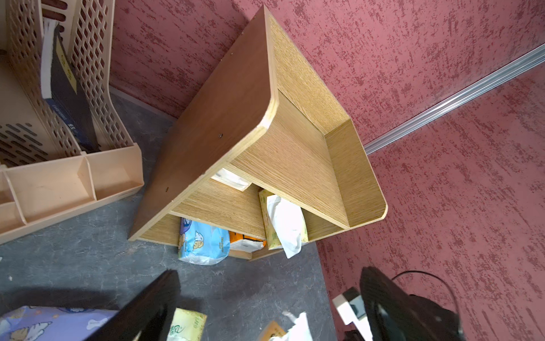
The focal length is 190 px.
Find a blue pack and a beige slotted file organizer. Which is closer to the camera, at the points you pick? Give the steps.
Blue pack: at (205, 243), depth ≈ 42.7 cm
Beige slotted file organizer: at (57, 181), depth ≈ 31.6 cm
Comparison: 31.6 < 42.7
Closer: beige slotted file organizer
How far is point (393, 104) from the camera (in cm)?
70.3
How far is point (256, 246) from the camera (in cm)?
50.7
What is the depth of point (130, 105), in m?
0.50
